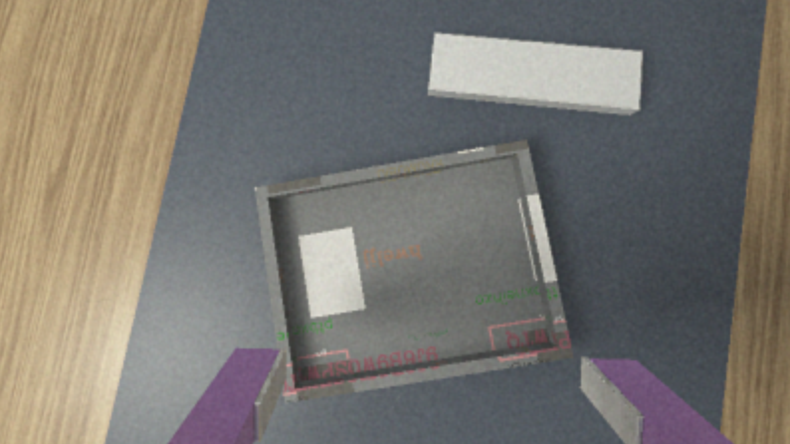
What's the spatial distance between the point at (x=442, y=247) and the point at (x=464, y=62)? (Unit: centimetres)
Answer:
7.0 cm.
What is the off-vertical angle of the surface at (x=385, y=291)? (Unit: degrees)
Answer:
90°.
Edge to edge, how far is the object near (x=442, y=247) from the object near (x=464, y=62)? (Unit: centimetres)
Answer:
1.7 cm.
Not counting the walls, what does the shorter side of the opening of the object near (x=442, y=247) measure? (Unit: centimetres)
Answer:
6.8 cm.
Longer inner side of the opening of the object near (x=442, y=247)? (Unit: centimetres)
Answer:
9.2 cm.
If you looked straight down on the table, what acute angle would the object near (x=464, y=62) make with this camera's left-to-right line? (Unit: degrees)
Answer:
7°.
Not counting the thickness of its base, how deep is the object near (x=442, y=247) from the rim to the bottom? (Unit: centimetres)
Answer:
1.0 cm.
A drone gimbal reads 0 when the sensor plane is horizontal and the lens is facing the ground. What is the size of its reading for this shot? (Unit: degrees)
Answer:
3°.
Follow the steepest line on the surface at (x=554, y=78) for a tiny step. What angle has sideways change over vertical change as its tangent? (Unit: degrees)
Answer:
90°.
